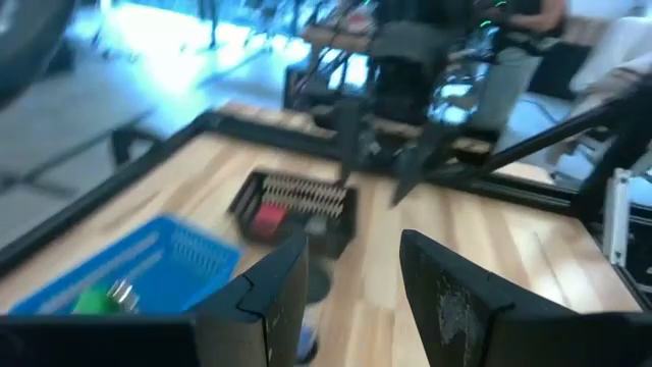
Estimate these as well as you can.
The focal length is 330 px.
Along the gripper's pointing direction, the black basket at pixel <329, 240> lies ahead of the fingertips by 24.7cm.
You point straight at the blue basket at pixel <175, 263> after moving 18.5cm left and 15.5cm down.
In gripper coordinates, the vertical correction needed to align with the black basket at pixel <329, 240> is 13.6cm down.
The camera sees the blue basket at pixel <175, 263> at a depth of 37.5cm.
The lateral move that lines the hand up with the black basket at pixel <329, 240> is 1.0cm left.
